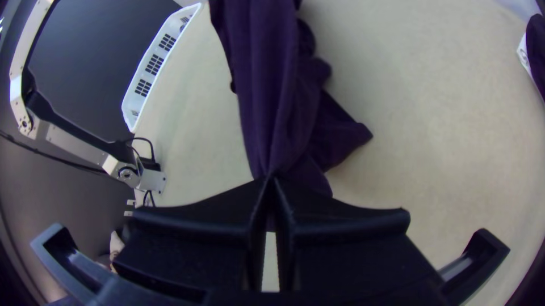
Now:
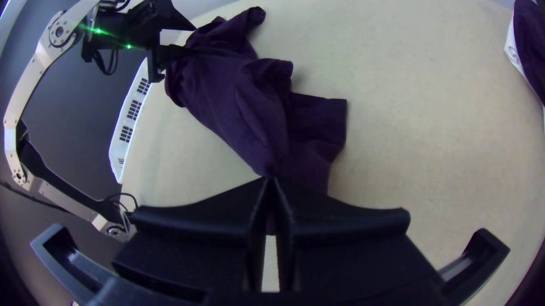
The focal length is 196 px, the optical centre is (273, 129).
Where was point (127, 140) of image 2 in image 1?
[143, 94]
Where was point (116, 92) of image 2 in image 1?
[134, 48]
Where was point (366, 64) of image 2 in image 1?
[403, 35]
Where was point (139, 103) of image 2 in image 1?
[159, 58]
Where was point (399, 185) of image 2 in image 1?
[428, 134]
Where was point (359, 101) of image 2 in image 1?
[397, 62]
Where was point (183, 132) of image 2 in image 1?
[217, 76]
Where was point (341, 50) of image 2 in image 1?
[382, 20]
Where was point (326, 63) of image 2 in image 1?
[369, 28]
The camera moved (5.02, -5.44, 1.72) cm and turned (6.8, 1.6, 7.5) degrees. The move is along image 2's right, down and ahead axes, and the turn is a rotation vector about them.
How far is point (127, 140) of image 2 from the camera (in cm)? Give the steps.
In image 1: (143, 94)
Lens distortion: too large to triangulate
Depth ~ 82.4 cm
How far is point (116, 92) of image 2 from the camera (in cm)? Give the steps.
In image 1: (134, 48)
Lens distortion: too large to triangulate
Depth ~ 111.1 cm
